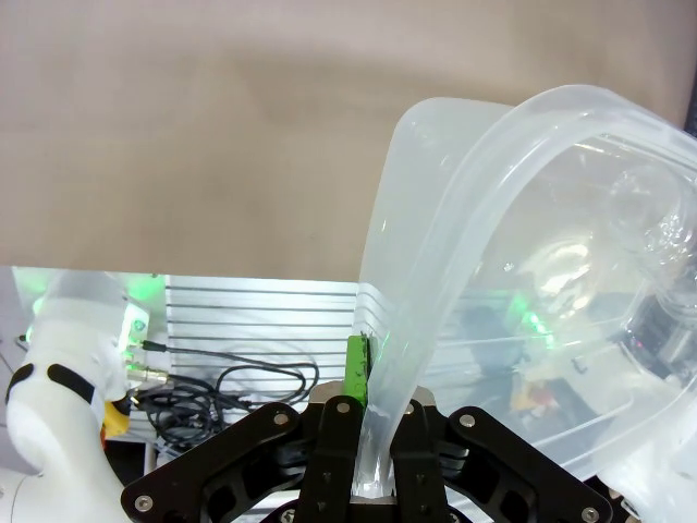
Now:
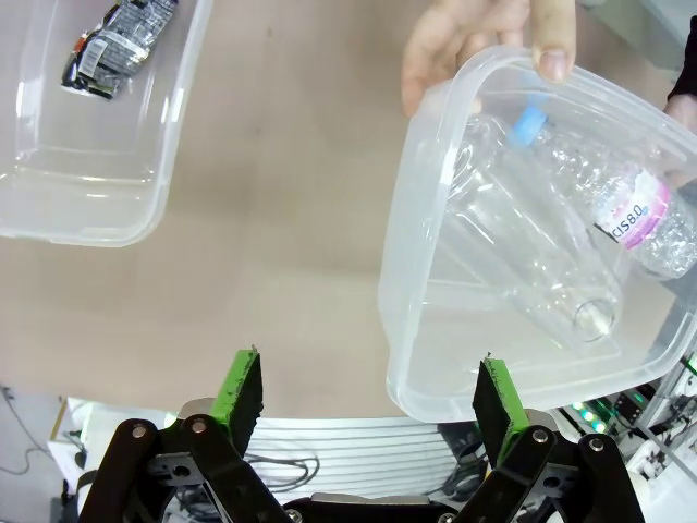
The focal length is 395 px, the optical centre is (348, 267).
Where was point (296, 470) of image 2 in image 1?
[292, 381]
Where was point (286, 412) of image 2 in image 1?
[267, 269]
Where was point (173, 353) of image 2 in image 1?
[114, 178]
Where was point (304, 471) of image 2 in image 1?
[301, 383]
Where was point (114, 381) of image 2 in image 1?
[45, 232]
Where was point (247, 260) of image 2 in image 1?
[212, 35]
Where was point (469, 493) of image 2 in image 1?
hidden
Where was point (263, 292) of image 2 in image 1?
[231, 79]
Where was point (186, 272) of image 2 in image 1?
[133, 57]
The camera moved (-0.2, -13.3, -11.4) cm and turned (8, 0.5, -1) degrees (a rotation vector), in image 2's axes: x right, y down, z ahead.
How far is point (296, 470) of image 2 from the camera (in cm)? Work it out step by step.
Match in image 1: (292, 381)
Lens distortion: too large to triangulate
Estimated depth ≈ 74.0 cm
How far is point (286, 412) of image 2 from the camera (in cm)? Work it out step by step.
Match in image 1: (267, 269)
Lens distortion: too large to triangulate
Estimated depth ≈ 47.8 cm
